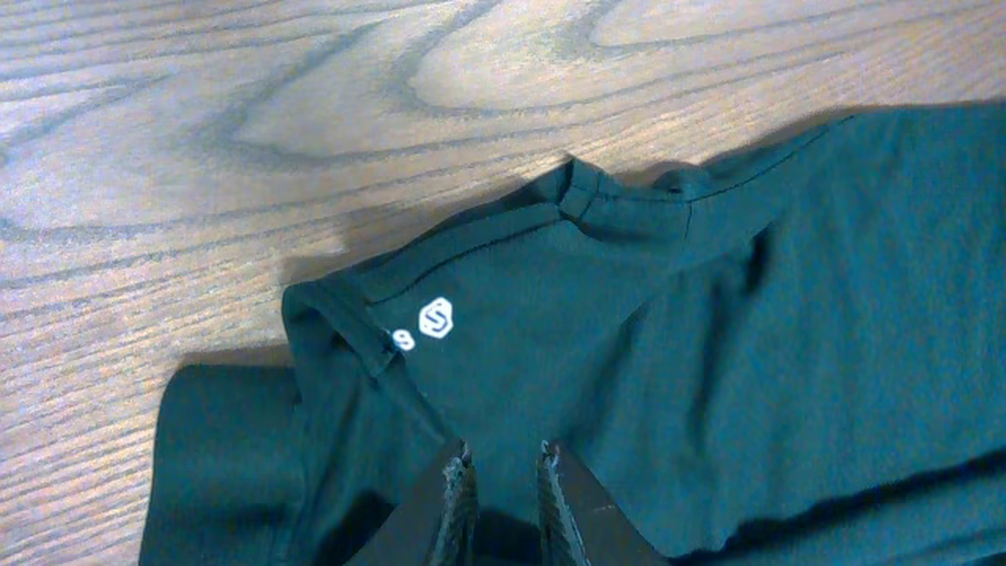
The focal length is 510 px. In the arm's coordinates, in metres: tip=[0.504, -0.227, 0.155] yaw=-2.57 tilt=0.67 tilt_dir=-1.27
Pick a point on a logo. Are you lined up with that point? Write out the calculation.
Logo: pixel (434, 315)
Spot straight below the gripper: (439, 414)
Gap right in the picture ~ -0.005 m
Gap up in the picture ~ 0.044 m
Picture right, in the arm's axes = (cos(yaw), sin(yaw)) = (cos(-2.57), sin(-2.57)) = (-0.841, -0.541)
Picture up, in the arm's axes = (-sin(yaw), cos(yaw)) = (0.541, -0.841)
Move = gap right * picture right + gap up * picture up = -0.005 * (-0.841, -0.541) + 0.044 * (0.541, -0.841) = (0.028, -0.034) m
New position = tip + move = (0.504, -0.227) + (0.028, -0.034) = (0.532, -0.261) m
Length of the move = sqrt(0.028**2 + (-0.034)**2) = 0.044 m
Lined up (within 0.02 m)? 0.044 >= 0.02, so no
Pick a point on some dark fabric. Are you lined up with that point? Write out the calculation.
Dark fabric: pixel (731, 323)
Spot straight below the gripper: (439, 414)
Gap right in the picture ~ 0.158 m
Gap up in the picture ~ 0.047 m
Picture right, in the arm's axes = (cos(yaw), sin(yaw)) = (cos(-2.57), sin(-2.57)) = (-0.841, -0.541)
Picture up, in the arm's axes = (-sin(yaw), cos(yaw)) = (0.541, -0.841)
Move = gap right * picture right + gap up * picture up = 0.158 * (-0.841, -0.541) + 0.047 * (0.541, -0.841) = (-0.107, -0.125) m
New position = tip + move = (0.504, -0.227) + (-0.107, -0.125) = (0.397, -0.352) m
Length of the move = sqrt((-0.107)**2 + (-0.125)**2) = 0.165 m
Lined up (within 0.02 m)? 0.165 >= 0.02, so no
